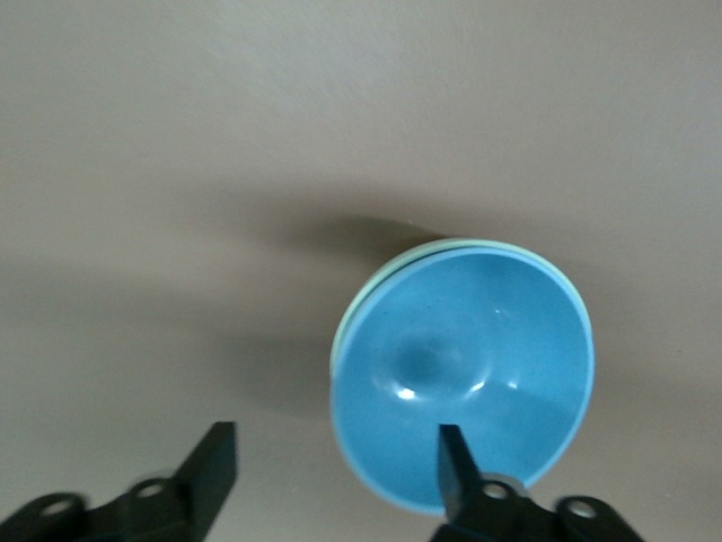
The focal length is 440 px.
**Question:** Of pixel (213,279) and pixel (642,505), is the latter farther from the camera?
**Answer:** yep

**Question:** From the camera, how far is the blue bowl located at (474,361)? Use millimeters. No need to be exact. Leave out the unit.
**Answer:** 266

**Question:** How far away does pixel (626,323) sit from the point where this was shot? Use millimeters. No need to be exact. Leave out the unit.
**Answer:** 279

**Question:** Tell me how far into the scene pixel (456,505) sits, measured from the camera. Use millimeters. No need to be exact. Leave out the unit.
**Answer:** 121

